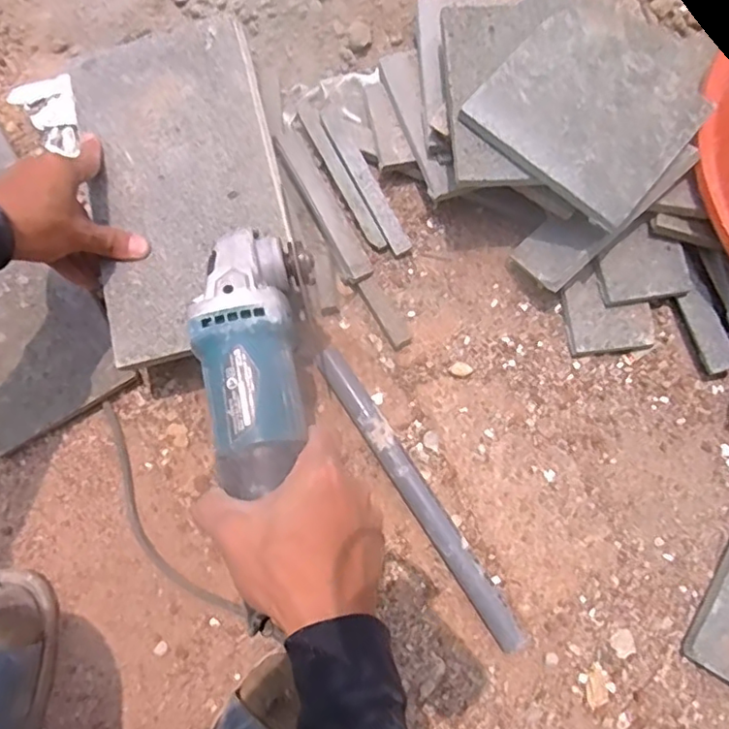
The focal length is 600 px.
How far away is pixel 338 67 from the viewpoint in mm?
558

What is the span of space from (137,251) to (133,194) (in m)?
0.06

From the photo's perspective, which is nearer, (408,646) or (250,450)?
(250,450)

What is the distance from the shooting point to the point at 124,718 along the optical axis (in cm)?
45.9

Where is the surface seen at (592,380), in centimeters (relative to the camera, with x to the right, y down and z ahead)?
(19.5, 1.4, 50.9)

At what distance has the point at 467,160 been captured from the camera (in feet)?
1.51

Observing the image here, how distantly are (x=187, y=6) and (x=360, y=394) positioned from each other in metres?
0.40

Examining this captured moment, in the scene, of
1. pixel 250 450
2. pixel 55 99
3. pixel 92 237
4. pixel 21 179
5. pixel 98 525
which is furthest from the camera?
pixel 55 99

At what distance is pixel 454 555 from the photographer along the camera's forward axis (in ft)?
1.51

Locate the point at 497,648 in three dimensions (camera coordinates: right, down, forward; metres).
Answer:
(0.103, 0.220, 0.461)

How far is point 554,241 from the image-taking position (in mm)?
496

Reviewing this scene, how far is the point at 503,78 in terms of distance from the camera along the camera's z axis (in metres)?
0.46

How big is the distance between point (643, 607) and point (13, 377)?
1.791 feet

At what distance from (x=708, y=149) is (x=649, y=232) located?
75mm

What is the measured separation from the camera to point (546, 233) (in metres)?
0.50

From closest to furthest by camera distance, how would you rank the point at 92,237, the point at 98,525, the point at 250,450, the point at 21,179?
the point at 250,450 < the point at 21,179 < the point at 92,237 < the point at 98,525

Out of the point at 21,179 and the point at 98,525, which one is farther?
the point at 98,525

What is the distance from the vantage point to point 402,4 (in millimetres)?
565

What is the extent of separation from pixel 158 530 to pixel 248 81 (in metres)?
0.38

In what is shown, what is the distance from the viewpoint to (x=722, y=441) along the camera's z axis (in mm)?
494

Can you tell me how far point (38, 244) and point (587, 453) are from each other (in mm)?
440

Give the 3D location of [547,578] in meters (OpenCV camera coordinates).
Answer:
(0.144, 0.169, 0.469)

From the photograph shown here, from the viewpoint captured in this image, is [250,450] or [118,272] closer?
[250,450]
